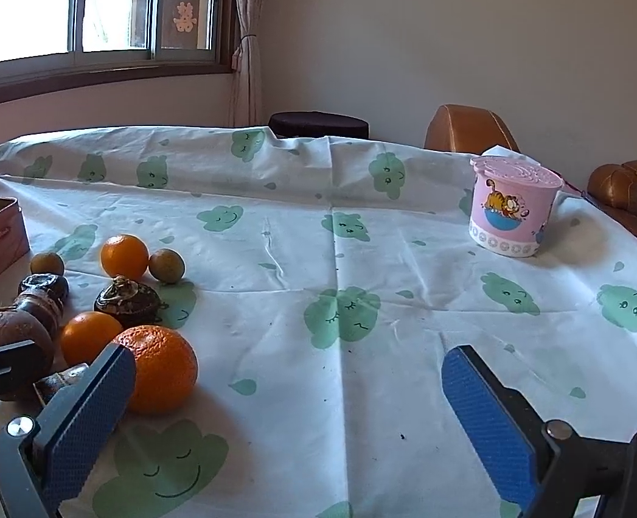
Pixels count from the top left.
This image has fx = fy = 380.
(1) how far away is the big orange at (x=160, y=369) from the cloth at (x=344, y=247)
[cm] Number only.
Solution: 21.1
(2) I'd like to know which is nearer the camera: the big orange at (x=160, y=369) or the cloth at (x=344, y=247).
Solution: big orange
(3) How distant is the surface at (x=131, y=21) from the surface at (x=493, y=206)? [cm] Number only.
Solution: 189.9
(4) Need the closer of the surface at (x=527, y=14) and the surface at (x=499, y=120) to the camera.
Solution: surface at (x=499, y=120)
